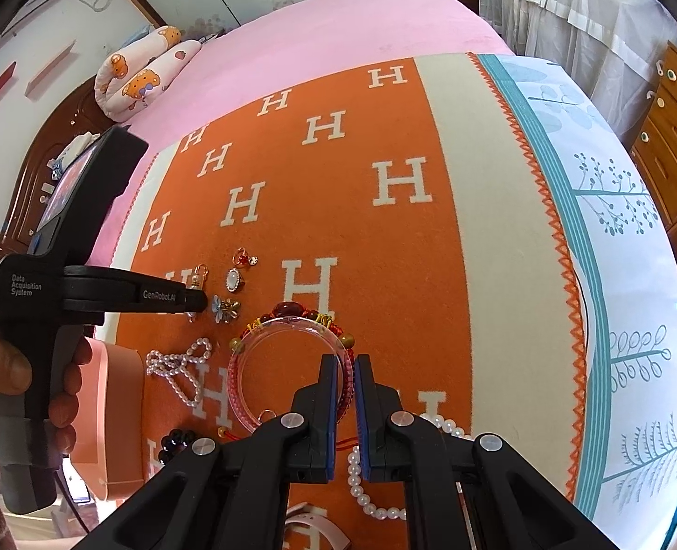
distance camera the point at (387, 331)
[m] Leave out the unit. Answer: 0.175
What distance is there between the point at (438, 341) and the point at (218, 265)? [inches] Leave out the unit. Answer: 7.8
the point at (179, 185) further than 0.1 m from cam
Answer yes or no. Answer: Yes
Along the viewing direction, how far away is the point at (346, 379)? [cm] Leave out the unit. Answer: 11.1
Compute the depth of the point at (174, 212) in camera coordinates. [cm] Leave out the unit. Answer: 31.2
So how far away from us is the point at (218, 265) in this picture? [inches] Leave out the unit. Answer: 9.7
